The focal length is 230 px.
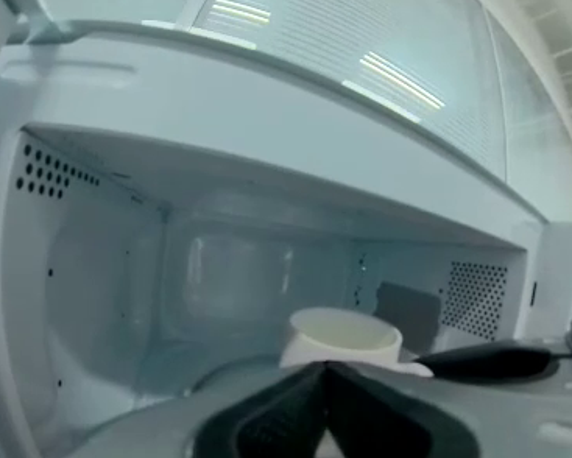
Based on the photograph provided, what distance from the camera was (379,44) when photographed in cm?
51.1

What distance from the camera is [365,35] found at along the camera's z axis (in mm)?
492

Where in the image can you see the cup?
[343,335]

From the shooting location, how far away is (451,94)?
2.054 feet

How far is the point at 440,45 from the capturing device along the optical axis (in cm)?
62.9

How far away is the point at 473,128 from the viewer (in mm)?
666

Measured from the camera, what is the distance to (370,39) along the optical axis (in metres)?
0.497

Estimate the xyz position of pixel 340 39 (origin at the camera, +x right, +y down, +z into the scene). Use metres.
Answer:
(0.115, -0.441, 0.460)

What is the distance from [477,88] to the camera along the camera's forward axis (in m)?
0.706

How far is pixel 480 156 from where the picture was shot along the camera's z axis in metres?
0.678
